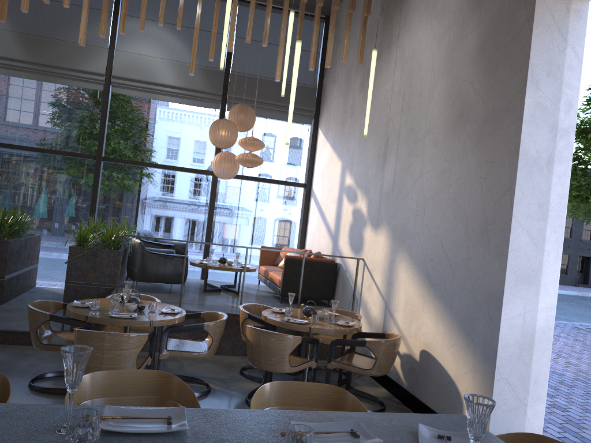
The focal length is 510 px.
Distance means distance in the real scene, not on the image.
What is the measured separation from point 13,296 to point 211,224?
344 cm

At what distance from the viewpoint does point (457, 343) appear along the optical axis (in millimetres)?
4565

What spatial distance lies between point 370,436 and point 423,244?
3985 mm

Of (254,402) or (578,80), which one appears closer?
(254,402)

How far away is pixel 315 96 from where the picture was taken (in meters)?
10.00

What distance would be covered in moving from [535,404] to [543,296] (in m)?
0.86

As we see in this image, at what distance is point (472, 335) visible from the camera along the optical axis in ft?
14.3

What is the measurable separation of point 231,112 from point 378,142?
283 centimetres

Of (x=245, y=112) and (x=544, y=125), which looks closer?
(x=544, y=125)

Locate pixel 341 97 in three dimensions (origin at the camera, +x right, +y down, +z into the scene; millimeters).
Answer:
(785, -2128, 8758)

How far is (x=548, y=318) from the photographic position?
4124 mm

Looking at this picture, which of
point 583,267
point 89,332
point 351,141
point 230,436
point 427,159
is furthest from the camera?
point 583,267

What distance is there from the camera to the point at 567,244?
31.7 metres

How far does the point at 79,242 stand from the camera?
24.3 feet

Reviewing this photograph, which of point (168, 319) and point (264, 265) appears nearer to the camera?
point (168, 319)

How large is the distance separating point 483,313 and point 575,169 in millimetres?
10934

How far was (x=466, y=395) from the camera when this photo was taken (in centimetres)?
139

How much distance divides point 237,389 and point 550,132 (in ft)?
12.4

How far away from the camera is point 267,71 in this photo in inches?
385

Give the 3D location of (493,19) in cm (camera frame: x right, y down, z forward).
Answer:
(178, -181, 458)

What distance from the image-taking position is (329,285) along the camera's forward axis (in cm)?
782

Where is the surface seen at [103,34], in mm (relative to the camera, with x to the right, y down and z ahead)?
(-2422, -2356, 6459)

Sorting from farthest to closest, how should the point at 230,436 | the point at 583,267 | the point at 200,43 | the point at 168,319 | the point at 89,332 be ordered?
the point at 583,267
the point at 200,43
the point at 168,319
the point at 89,332
the point at 230,436
